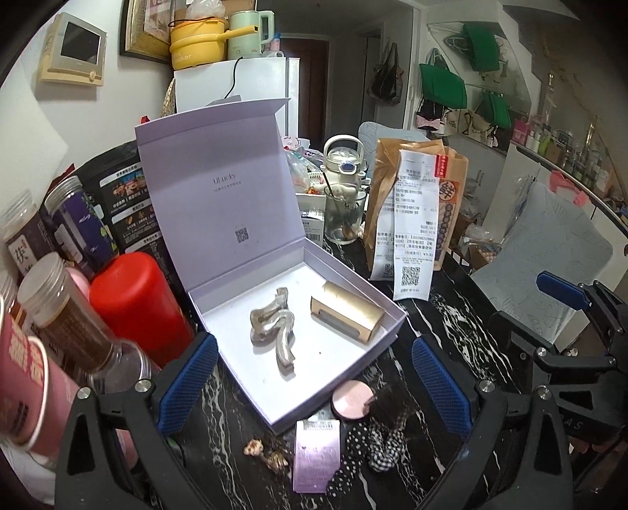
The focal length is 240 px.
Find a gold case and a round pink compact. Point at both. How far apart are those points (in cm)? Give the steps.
Gold case: at (345, 314), depth ≈ 31.9 cm
Round pink compact: at (351, 398), depth ≈ 24.8 cm
Gap in the image plane ≈ 8.9 cm
Depth gap = 31.9 - 24.8 = 7.1 cm
Distance = √(gap in the image plane² + depth gap²) = √(8.9² + 7.1²) = 11.4 cm
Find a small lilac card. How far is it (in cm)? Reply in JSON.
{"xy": [316, 455], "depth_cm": 19.9}
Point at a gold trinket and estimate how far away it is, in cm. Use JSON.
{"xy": [278, 462], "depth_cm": 18.4}
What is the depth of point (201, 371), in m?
0.089
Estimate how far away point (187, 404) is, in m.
0.073
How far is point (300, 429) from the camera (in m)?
0.223
